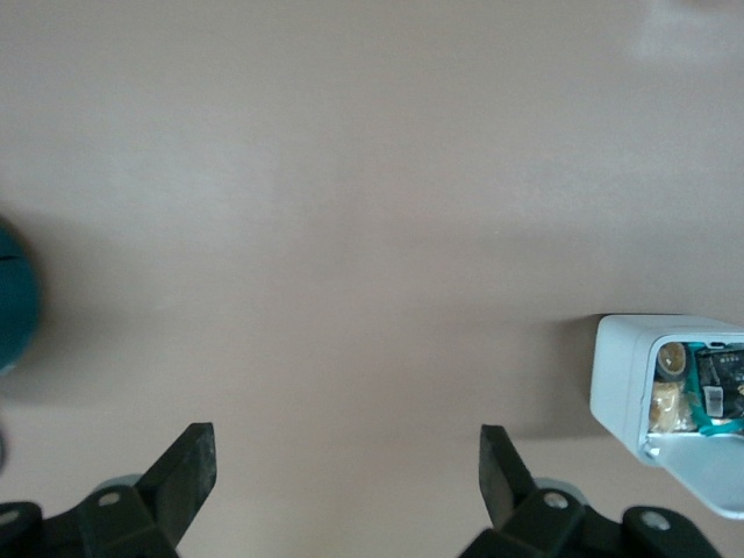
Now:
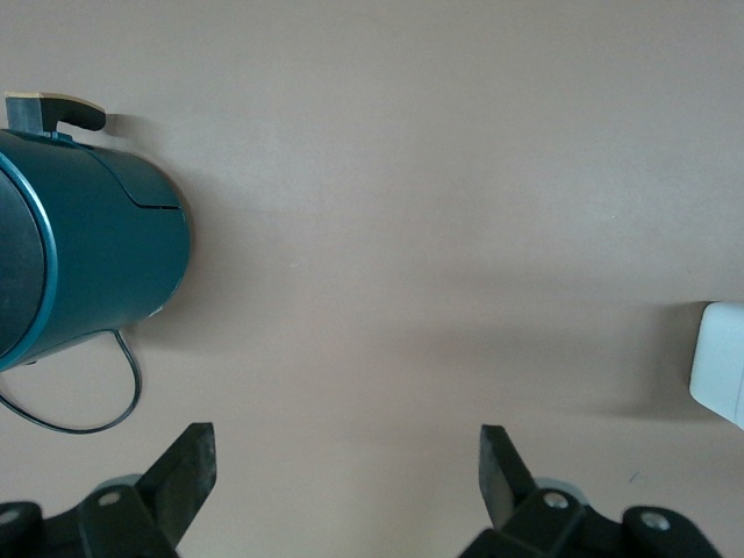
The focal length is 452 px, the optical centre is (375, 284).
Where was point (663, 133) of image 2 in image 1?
[541, 140]
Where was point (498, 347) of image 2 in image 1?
[386, 377]
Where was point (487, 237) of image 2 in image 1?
[363, 263]
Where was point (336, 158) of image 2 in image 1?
[191, 189]
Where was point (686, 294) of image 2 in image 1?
[579, 308]
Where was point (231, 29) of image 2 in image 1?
[56, 52]
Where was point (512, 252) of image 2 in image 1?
[391, 277]
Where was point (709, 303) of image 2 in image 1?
[603, 316]
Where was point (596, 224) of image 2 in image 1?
[479, 242]
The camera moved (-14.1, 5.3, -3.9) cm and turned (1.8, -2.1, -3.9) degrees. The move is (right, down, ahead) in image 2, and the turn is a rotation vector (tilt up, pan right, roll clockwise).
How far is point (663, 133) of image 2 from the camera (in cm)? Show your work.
Match in image 1: (541, 140)
Lens distortion: small
Without the rotation = (541, 140) rotated by (-1.8, 2.1, 3.9) degrees = (567, 166)
Parallax in x = 567 - 663 = -96 px
Pixels from centre = 567 - 375 = 192 px
Depth = (focal length * move right - pixels from centre * move ahead) / parallax = (452 * (-14.1) - 192 * (-3.9)) / (-96) = (-6373.2 - (-748.8)) / (-96) = -5624.4 / (-96) = 58.6 cm
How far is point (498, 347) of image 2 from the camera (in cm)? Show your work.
Match in image 1: (386, 377)
Lens distortion: small
Without the rotation = (386, 377) rotated by (-1.8, 2.1, 3.9) degrees = (396, 393)
Parallax in x = 396 - 498 = -102 px
Pixels from centre = 396 - 375 = 21 px
Depth = (focal length * move right - pixels from centre * move ahead) / parallax = (452 * (-14.1) - 21 * (-3.9)) / (-102) = (-6373.2 - (-81.9)) / (-102) = -6291.3 / (-102) = 61.7 cm
